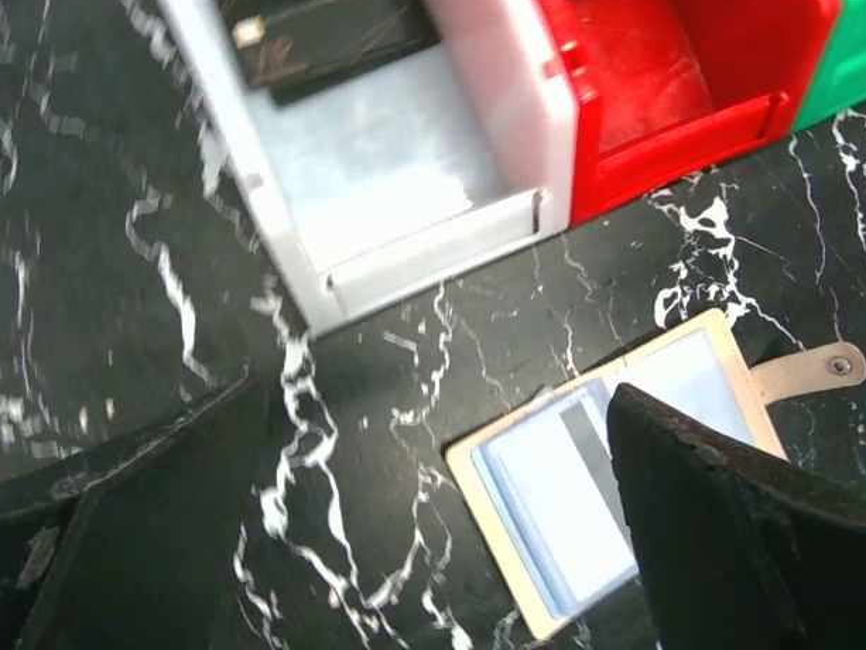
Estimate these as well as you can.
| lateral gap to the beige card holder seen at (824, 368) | 19.4 cm right. |
